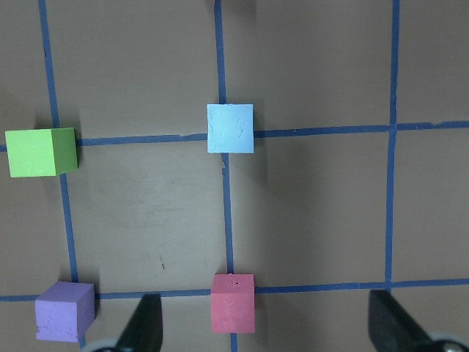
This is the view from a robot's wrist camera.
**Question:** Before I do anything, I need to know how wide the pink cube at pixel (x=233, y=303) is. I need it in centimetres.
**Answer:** Approximately 6.1 centimetres.

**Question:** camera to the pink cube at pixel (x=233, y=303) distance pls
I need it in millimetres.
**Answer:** About 477 millimetres from the camera.

